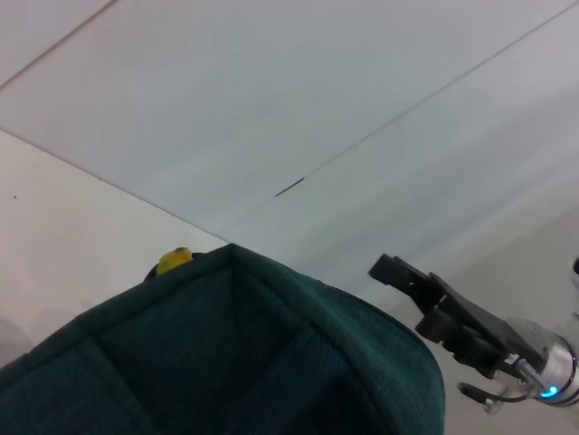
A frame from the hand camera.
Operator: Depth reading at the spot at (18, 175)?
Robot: ~0.423 m
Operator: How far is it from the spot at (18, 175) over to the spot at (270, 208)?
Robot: ~0.369 m
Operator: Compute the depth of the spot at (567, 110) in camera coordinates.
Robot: ~0.885 m
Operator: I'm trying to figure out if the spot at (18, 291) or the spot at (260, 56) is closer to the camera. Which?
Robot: the spot at (18, 291)
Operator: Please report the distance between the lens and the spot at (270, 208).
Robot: ~0.743 m
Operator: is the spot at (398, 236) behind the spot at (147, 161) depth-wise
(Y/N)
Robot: Y
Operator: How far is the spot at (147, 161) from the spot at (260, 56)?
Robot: ~0.154 m
